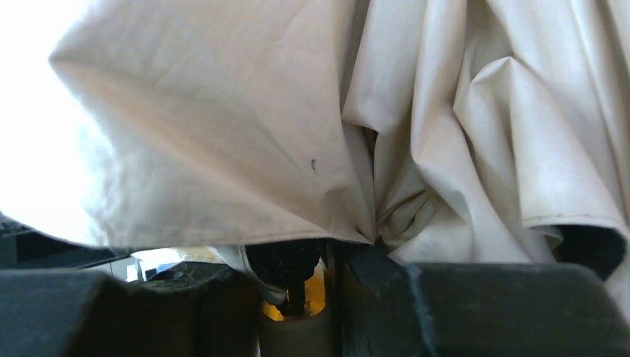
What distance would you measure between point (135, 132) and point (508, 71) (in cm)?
8.8

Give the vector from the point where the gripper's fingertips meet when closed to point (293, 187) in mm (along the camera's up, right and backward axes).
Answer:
(15, 1, 67)

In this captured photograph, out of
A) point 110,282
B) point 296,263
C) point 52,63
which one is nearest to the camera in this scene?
point 110,282

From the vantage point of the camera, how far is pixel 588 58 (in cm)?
7.1

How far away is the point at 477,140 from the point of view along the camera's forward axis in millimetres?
85

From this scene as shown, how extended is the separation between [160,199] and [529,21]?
9.5cm

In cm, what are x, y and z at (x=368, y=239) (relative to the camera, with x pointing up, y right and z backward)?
(-2.0, 1.8, -10.2)

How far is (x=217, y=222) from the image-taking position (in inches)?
2.70

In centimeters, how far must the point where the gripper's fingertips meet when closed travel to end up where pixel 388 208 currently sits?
5.6

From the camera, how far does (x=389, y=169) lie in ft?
0.332

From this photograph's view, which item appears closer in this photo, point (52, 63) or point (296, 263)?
point (52, 63)

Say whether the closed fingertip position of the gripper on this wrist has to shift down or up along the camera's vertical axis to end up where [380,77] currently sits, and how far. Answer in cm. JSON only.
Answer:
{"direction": "up", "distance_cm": 4.7}

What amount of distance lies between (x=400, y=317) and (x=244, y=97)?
59 millimetres

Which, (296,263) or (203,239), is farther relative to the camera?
(296,263)

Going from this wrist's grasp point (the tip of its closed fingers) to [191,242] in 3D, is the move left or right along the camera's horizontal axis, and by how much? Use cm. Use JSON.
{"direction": "left", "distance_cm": 2.0}

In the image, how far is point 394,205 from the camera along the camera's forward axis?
0.102 meters

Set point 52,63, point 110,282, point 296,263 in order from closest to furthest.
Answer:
point 110,282 < point 52,63 < point 296,263

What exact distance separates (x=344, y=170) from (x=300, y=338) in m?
0.047

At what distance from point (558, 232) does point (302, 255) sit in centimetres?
6.5

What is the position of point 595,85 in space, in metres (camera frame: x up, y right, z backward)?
(0.020, 0.064, -0.071)

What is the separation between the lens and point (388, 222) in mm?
105

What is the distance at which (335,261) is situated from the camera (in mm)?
85

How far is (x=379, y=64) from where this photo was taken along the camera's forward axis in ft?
0.306

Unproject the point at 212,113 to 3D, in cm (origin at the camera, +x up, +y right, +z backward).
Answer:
(1.4, -2.3, -7.2)

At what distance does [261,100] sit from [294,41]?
0.019 meters

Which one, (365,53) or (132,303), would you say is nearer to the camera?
(132,303)

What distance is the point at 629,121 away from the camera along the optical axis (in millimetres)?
70
